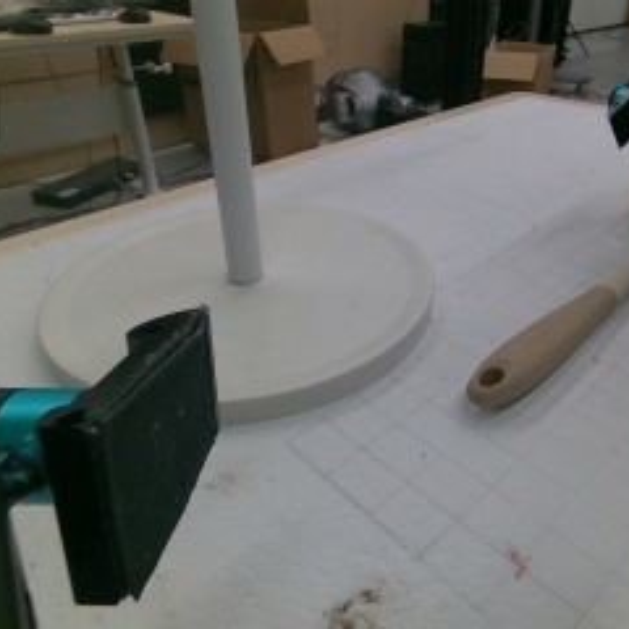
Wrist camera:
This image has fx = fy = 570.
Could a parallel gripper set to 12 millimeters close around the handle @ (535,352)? No.
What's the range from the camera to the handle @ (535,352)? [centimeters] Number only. 25.4
